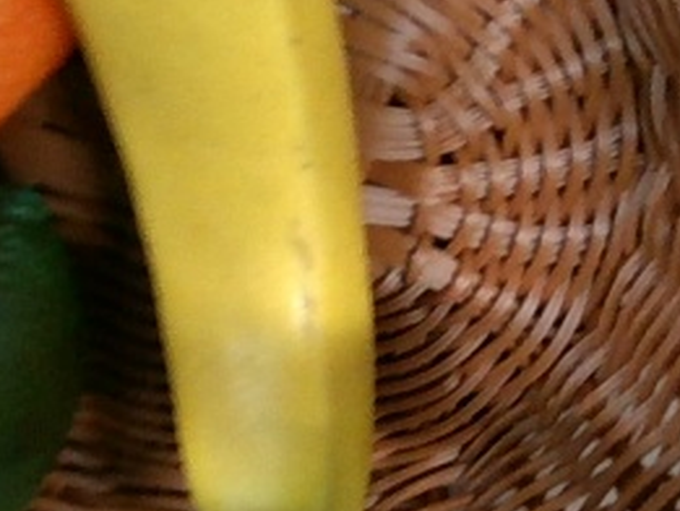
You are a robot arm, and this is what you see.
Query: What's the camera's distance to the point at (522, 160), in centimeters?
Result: 19.4 centimeters
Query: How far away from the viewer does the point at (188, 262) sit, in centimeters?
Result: 15.9 centimeters
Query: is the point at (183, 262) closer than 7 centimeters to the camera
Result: nope
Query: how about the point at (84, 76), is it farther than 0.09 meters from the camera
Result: yep
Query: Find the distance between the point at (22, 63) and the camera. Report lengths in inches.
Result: 6.0 inches
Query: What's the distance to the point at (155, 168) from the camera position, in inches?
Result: 6.1 inches
